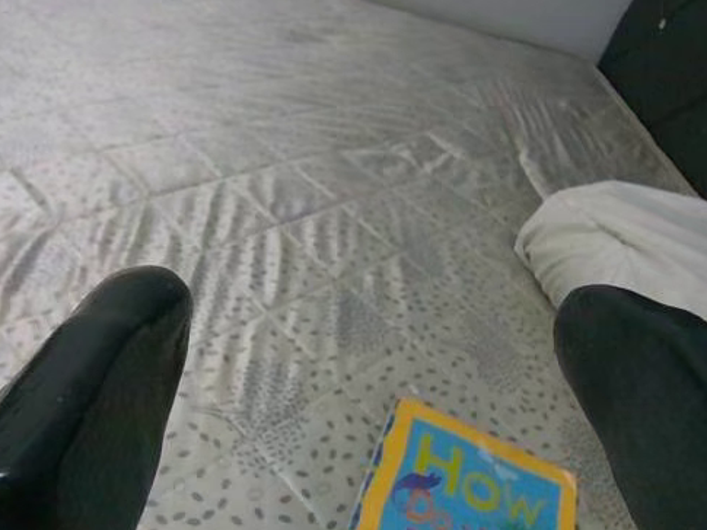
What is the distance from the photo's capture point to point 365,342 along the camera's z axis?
1.907ft

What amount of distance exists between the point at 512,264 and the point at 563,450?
266 millimetres

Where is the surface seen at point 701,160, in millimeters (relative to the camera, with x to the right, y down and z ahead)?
(629, -189, 1069)

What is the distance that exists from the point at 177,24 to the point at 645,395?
3.456 ft

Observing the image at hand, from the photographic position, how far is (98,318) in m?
0.077

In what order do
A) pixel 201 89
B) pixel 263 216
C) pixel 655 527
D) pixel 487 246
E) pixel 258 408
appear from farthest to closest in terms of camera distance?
pixel 201 89 → pixel 487 246 → pixel 263 216 → pixel 258 408 → pixel 655 527

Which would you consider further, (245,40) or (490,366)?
(245,40)

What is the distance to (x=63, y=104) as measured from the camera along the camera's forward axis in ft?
2.394

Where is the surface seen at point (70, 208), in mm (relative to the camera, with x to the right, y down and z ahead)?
(-293, -58, 601)

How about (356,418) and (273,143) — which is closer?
(356,418)

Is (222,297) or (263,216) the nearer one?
(222,297)

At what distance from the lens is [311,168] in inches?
30.64

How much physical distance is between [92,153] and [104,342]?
2.219ft

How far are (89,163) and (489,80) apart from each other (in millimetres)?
819

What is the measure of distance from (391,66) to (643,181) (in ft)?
1.658

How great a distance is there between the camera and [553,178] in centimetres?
96.6

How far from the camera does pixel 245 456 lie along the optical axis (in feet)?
1.499

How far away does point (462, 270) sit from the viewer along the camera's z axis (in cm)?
71.3

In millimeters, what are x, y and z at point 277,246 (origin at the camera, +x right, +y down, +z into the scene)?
(-84, -20, 646)

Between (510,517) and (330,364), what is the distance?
20.1cm

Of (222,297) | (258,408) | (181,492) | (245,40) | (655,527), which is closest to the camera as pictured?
(655,527)

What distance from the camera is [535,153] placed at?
1.011m

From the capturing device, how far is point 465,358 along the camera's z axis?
1.986ft
